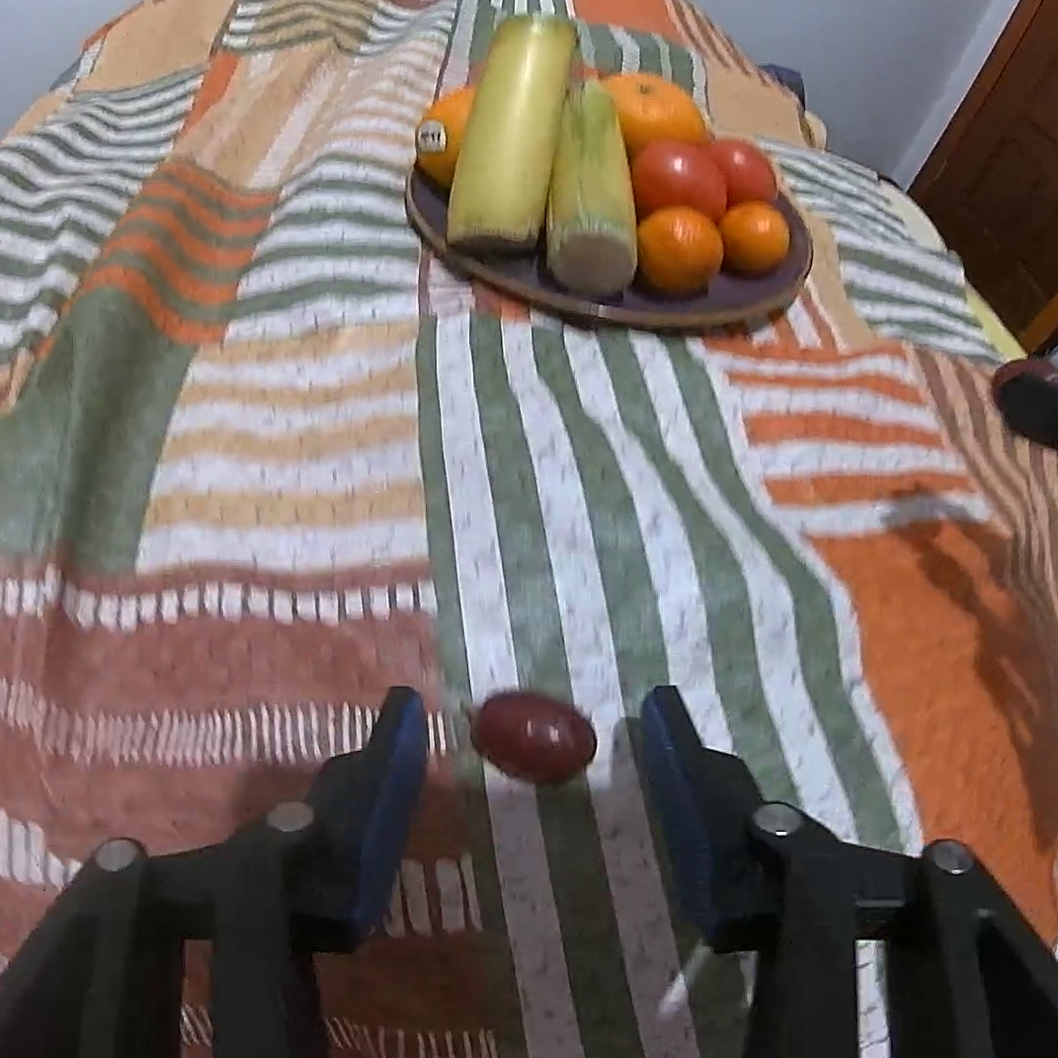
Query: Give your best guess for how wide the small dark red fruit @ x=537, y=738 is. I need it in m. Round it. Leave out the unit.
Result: 0.03
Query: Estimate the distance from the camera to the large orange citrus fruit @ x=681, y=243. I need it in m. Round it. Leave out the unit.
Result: 0.21
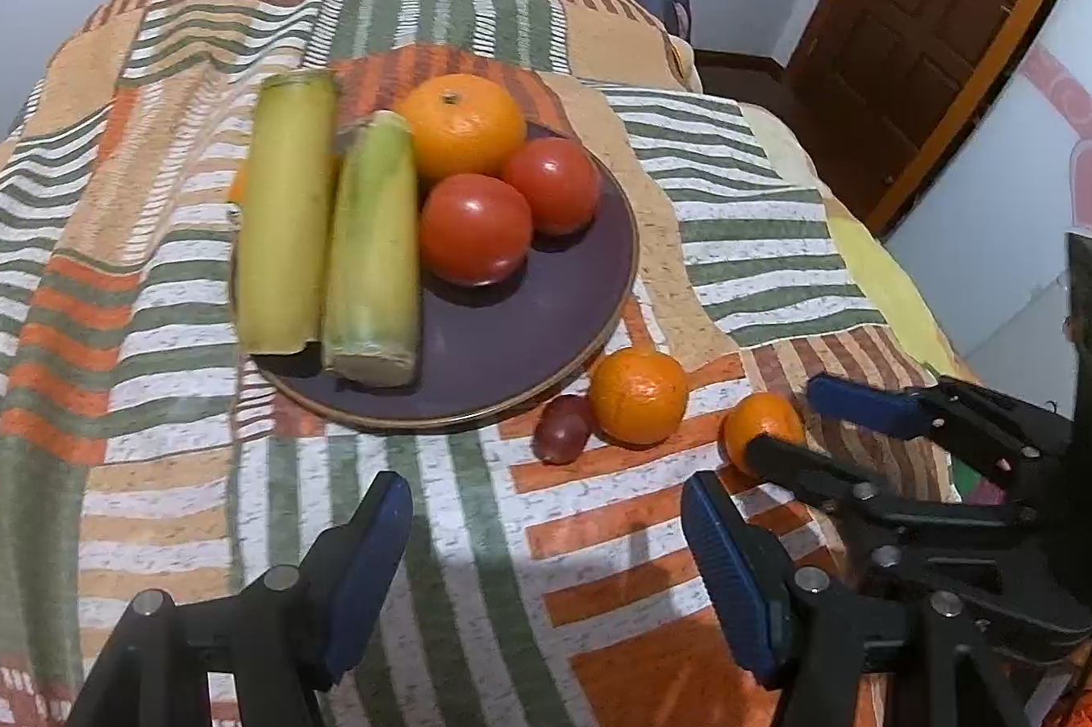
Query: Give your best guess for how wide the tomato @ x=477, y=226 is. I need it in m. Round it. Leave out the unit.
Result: 0.04
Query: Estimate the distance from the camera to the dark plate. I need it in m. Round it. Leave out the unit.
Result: 0.20
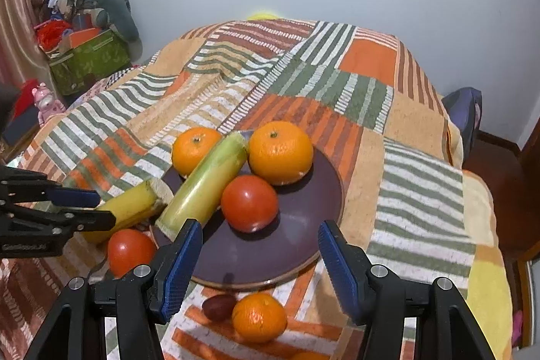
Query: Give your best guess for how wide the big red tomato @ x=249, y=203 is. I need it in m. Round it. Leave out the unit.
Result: 0.05
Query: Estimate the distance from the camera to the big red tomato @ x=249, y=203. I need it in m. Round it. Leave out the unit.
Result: 0.18
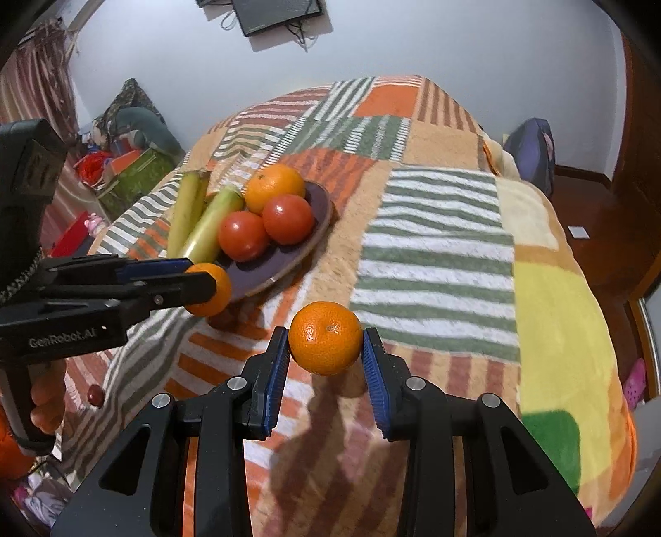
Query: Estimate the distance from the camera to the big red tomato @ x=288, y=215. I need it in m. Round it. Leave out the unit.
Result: 0.21
